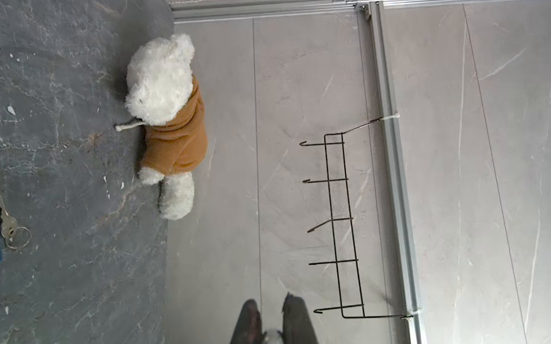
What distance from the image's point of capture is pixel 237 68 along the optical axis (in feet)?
2.470

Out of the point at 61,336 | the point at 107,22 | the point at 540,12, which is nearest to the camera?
the point at 61,336

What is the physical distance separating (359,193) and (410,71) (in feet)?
0.932

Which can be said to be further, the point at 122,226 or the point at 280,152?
the point at 280,152

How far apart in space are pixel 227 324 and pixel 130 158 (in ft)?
1.244

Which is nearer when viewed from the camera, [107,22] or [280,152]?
[107,22]

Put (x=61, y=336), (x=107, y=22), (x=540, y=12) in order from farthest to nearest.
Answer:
(x=540, y=12), (x=107, y=22), (x=61, y=336)

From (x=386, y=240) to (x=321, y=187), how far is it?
0.163 m

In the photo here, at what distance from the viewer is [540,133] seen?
687 mm

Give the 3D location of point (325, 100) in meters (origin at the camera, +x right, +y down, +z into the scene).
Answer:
(0.114, -0.155, 0.730)

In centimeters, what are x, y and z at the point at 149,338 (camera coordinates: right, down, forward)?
(-21.0, 25.6, 56.9)

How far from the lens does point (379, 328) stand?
664 millimetres

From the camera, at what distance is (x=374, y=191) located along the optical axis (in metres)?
0.697

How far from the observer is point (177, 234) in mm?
714

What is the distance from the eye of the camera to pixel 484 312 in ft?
2.158

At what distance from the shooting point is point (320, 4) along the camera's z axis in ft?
2.406

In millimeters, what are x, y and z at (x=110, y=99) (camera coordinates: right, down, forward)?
(-231, -97, 449)

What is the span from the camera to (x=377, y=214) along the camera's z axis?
0.690m

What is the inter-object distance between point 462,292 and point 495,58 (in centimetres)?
47.7

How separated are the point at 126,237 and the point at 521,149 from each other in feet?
2.554

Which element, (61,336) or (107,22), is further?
(107,22)

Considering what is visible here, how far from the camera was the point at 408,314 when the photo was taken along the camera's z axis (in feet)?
2.092

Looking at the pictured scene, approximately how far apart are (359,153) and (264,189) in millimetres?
220
